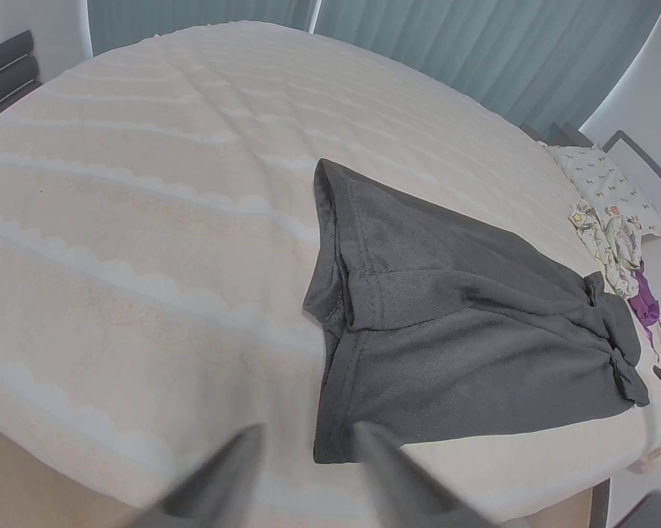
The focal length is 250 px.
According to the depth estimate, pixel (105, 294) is 4.0 inches from the camera.
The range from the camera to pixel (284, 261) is 5.9 inches.
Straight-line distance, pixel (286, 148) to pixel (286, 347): 7.3 inches.
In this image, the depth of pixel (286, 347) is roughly 4.7 inches.
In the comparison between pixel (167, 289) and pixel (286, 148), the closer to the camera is pixel (167, 289).
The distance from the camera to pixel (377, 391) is 5.0 inches.
